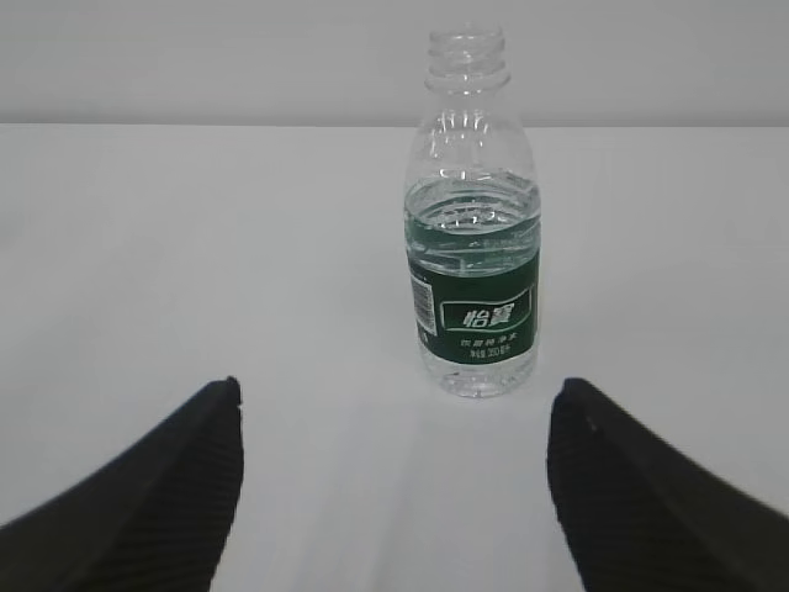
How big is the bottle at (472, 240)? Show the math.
True span ≈ 17.5 cm
Endpoints: (472, 28), (472, 397)
Span in the image = 397 - 28 = 369 px
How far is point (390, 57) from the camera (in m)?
0.570
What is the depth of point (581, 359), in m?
0.328
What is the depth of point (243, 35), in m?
0.590
